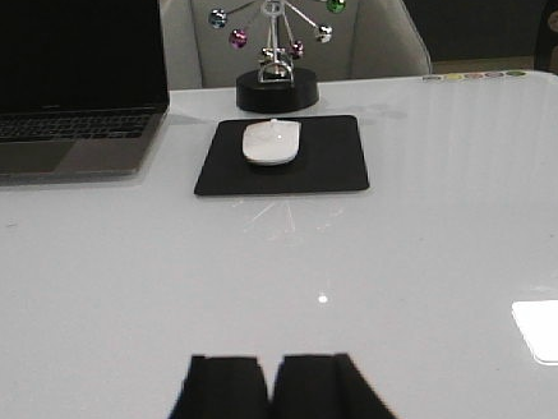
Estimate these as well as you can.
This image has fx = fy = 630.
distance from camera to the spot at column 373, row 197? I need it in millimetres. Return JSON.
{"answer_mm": 560}
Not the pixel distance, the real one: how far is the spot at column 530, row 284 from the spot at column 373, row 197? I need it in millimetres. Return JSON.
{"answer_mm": 166}
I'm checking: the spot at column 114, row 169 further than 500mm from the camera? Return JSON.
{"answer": true}
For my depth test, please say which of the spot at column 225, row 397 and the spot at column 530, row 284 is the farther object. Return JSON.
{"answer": "spot at column 530, row 284"}
